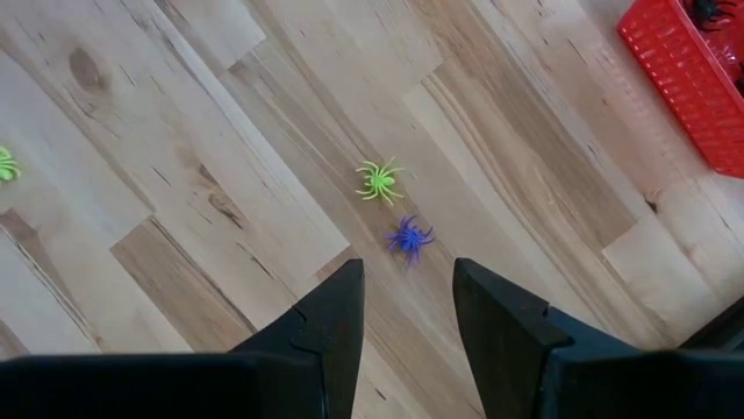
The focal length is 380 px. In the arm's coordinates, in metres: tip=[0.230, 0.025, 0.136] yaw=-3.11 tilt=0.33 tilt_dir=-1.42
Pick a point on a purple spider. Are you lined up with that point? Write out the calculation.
Purple spider: pixel (409, 238)
Where the gripper would land: (402, 229)
Error right in the image ~ 0.005 m
Error up in the image ~ -0.005 m
Image right, in the arm's axes = (cos(yaw), sin(yaw)) = (cos(-3.11), sin(-3.11)) = (-1.000, -0.032)
Image up, in the arm's axes = (-sin(yaw), cos(yaw)) = (0.032, -1.000)
Move = error right * image right + error up * image up = 0.005 * (-1.000, -0.032) + (-0.005) * (0.032, -1.000) = (-0.005, 0.005) m
New position = tip + move = (0.230, 0.025) + (-0.005, 0.005) = (0.225, 0.030) m
Distance to move = sqrt((-0.005)**2 + 0.005**2) = 0.007 m
Lined up (within 0.02 m)? 0.007 < 0.02, so yes
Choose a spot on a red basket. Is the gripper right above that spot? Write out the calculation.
Red basket: pixel (688, 57)
Where the gripper would land: (402, 229)
Error right in the image ~ 0.161 m
Error up in the image ~ 0.103 m
Image right, in the arm's axes = (cos(yaw), sin(yaw)) = (cos(-3.11), sin(-3.11)) = (-1.000, -0.032)
Image up, in the arm's axes = (-sin(yaw), cos(yaw)) = (0.032, -1.000)
Move = error right * image right + error up * image up = 0.161 * (-1.000, -0.032) + 0.103 * (0.032, -1.000) = (-0.158, -0.108) m
New position = tip + move = (0.230, 0.025) + (-0.158, -0.108) = (0.072, -0.083) m
Distance to move = sqrt((-0.158)**2 + (-0.108)**2) = 0.191 m
Lined up (within 0.02 m)? 0.191 >= 0.02, so no
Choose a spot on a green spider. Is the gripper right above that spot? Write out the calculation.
Green spider: pixel (380, 179)
Where the gripper would land: (402, 229)
Error right in the image ~ -0.015 m
Error up in the image ~ 0.034 m
Image right, in the arm's axes = (cos(yaw), sin(yaw)) = (cos(-3.11), sin(-3.11)) = (-1.000, -0.032)
Image up, in the arm's axes = (-sin(yaw), cos(yaw)) = (0.032, -1.000)
Move = error right * image right + error up * image up = -0.015 * (-1.000, -0.032) + 0.034 * (0.032, -1.000) = (0.016, -0.034) m
New position = tip + move = (0.230, 0.025) + (0.016, -0.034) = (0.246, -0.009) m
Distance to move = sqrt(0.016**2 + (-0.034)**2) = 0.038 m
Lined up (within 0.02 m)? 0.038 >= 0.02, so no
